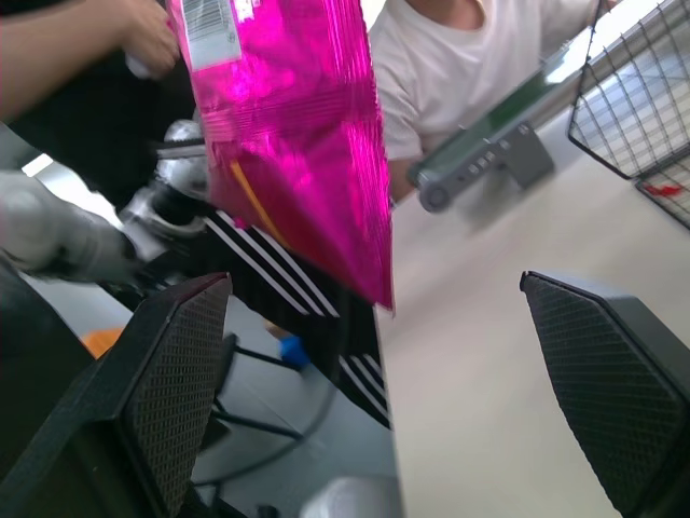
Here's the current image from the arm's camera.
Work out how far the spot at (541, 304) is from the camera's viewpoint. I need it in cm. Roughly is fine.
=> Approx. 10 cm
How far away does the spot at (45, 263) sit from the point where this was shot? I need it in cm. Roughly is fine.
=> Approx. 34 cm
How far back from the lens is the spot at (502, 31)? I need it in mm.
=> Approx. 738 mm
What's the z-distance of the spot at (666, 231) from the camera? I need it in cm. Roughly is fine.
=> Approx. 30 cm
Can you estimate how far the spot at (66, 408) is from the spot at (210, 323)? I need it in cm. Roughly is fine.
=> Approx. 3 cm
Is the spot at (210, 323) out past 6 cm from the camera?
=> Yep
